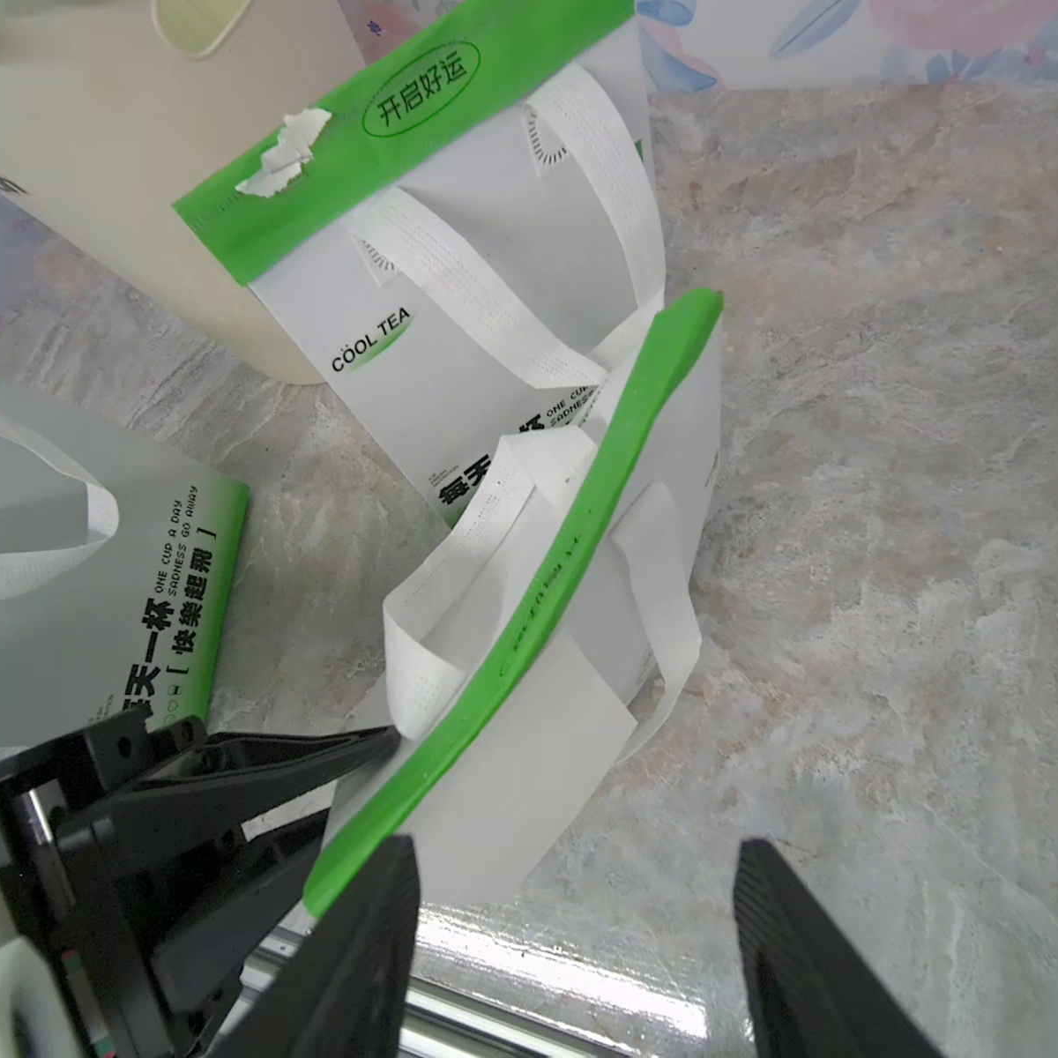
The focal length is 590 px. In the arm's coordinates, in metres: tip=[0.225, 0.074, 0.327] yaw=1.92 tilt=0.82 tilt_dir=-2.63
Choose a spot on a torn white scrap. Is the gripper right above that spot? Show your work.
Torn white scrap: at (282, 160)
Where the gripper would land: (674, 781)
Error right in the picture ≈ -0.119 m
Error up in the picture ≈ 0.204 m
Picture right, in the arm's axes = (cos(yaw), sin(yaw)) = (cos(1.92), sin(1.92)) = (-0.342, 0.940)
Picture up, in the arm's axes = (-sin(yaw), cos(yaw)) = (-0.940, -0.342)
Move = error right × picture right + error up × picture up = -0.119 × (-0.342, 0.940) + 0.204 × (-0.940, -0.342) = (-0.151, -0.182) m
New position = tip + move = (0.225, 0.074) + (-0.151, -0.182) = (0.074, -0.108) m
Length of the move = √((-0.151)² + (-0.182)²) = 0.236 m
Lined up (within 0.02 m)? 0.236 ≥ 0.02, so no
